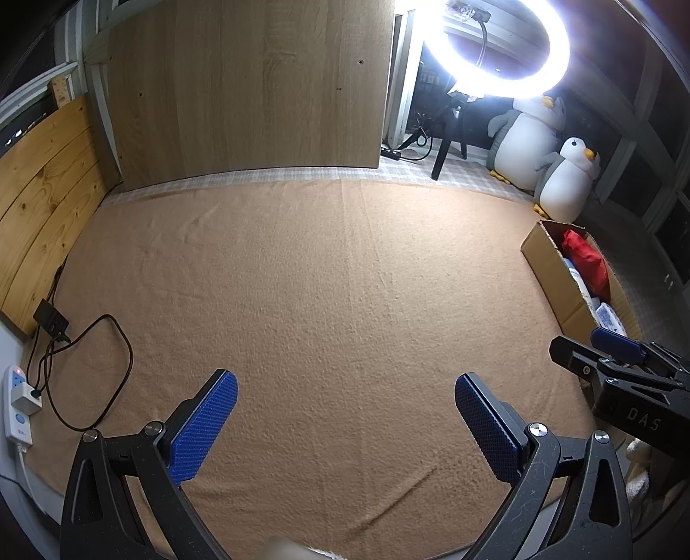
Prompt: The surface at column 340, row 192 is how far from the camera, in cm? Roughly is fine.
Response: 41 centimeters

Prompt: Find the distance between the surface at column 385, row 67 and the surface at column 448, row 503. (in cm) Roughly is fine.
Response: 60 centimeters

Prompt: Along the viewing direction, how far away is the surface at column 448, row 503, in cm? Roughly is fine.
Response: 17 centimeters

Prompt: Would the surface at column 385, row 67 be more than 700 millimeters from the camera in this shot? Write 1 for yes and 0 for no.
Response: 0

